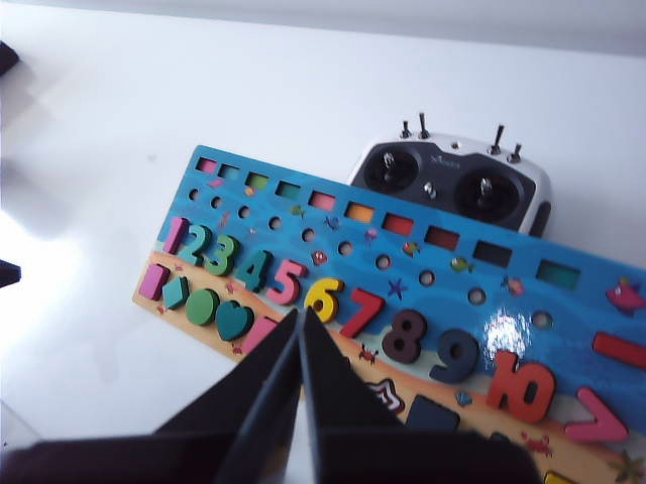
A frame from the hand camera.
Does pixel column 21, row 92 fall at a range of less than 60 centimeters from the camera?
No
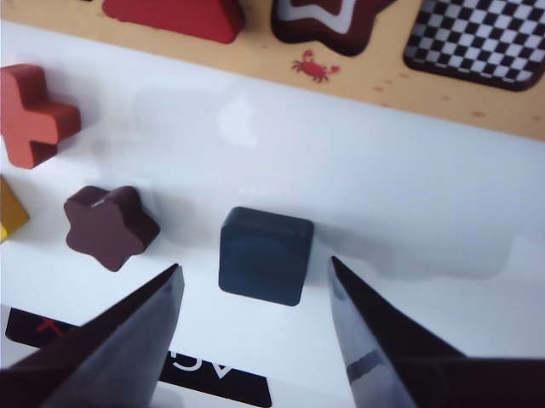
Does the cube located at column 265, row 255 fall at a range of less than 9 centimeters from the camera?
No
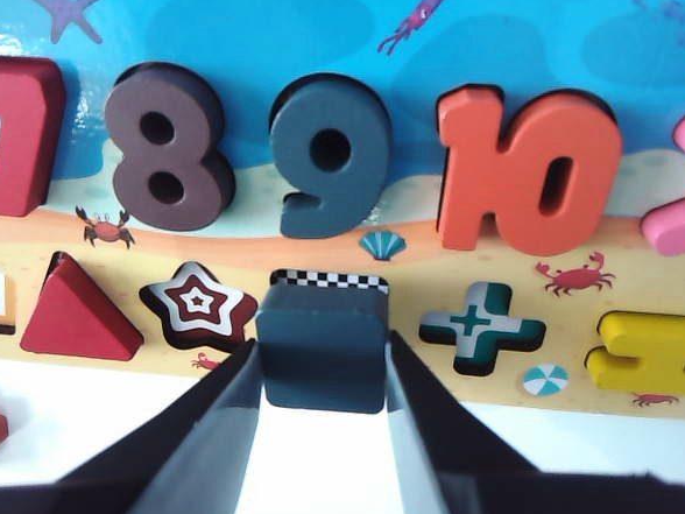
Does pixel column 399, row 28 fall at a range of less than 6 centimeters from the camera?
No
